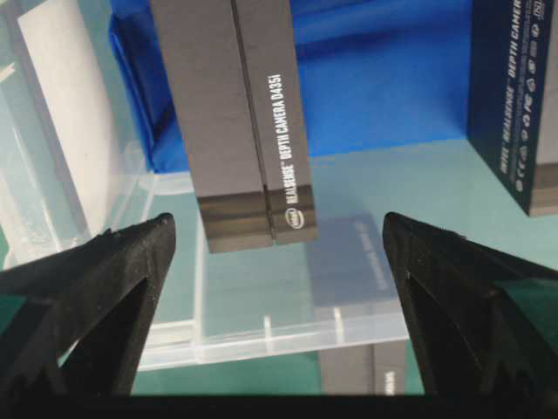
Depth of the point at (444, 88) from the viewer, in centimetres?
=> 32.4 cm
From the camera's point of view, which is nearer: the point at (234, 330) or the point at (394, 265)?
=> The point at (394, 265)
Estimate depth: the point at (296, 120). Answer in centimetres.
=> 23.5 cm
